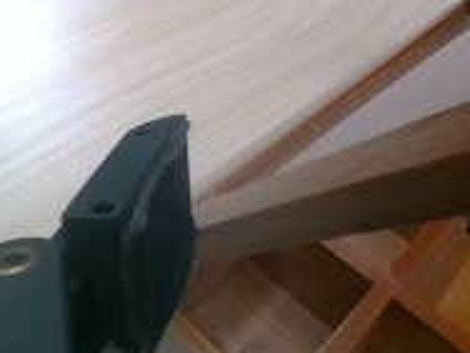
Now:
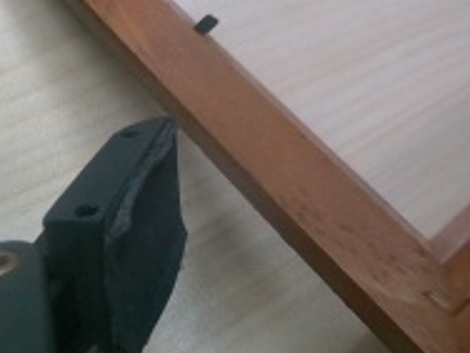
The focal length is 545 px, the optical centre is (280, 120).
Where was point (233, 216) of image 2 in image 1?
hidden
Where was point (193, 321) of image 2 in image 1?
hidden
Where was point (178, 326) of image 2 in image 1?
hidden
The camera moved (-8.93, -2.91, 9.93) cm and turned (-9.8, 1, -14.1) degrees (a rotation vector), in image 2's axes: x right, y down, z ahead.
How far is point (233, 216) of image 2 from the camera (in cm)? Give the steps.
In image 1: hidden, so can't triangulate
Estimated depth ~ 14.8 cm
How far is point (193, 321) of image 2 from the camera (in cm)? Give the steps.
In image 1: hidden, so can't triangulate
Estimated depth ~ 13.0 cm
